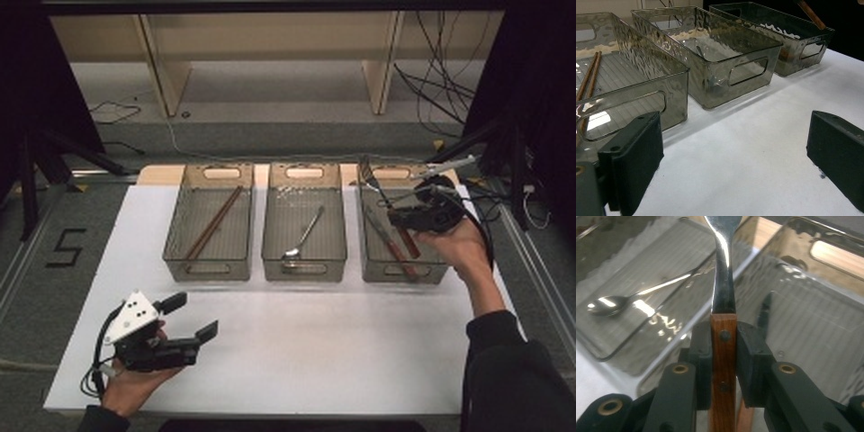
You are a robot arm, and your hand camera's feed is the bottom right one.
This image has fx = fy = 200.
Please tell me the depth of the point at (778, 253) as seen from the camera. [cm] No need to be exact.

That's 28 centimeters.

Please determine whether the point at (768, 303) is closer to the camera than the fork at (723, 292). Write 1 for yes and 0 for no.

0

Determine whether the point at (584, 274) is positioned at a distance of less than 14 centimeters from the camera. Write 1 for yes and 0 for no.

0

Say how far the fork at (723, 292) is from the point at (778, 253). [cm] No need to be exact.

22 centimeters or so.

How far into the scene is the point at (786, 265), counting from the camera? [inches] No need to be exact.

Its depth is about 12 inches.

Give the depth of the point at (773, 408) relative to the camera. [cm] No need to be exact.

Looks like 7 centimeters.

